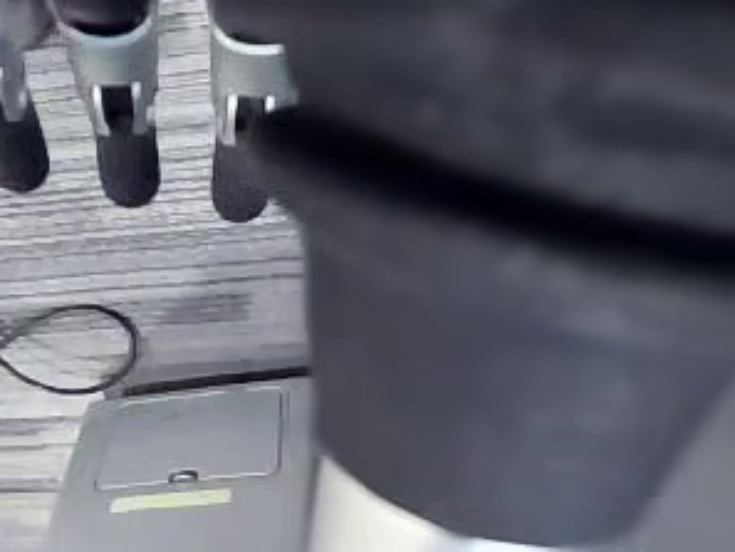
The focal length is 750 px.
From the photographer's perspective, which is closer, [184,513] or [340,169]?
[340,169]

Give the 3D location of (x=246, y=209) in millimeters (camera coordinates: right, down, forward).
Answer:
(-24, -13, 146)

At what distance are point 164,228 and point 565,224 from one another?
0.528 metres

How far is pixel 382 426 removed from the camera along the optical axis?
0.078 metres

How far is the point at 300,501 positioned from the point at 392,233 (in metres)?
0.445

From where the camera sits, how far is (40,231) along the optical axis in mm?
556

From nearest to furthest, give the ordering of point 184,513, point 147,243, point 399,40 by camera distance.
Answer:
point 399,40
point 184,513
point 147,243

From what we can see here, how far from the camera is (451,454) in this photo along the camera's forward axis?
7.7cm

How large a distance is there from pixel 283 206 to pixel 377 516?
0.038 m

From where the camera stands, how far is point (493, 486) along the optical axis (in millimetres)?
79

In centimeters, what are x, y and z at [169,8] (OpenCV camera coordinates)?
(-12.6, -16.9, 46.6)

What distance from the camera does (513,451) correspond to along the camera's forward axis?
0.246 feet

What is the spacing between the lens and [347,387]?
78 millimetres

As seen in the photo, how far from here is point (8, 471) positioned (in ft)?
2.291

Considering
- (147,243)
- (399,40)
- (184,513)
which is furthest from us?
(147,243)

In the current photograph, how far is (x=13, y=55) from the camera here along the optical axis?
0.414 feet

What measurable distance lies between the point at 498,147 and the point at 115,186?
121 mm

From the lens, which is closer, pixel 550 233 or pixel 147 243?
pixel 550 233

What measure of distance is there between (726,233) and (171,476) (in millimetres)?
502

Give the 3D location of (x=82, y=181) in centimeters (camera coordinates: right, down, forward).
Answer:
(-21.3, -7.2, 53.4)

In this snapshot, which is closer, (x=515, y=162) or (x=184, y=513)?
(x=515, y=162)

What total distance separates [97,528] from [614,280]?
1.617 ft

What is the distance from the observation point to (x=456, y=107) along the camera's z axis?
0.055 meters
